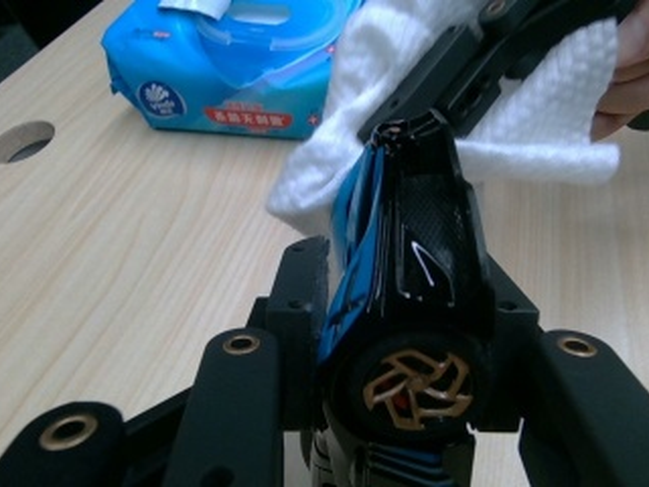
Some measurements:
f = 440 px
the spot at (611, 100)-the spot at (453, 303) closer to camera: the spot at (453, 303)
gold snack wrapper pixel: not found
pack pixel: (228, 70)
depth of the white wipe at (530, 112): 14.1 centimeters
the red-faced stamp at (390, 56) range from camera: can't see any red-faced stamp
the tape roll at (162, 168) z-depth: not found
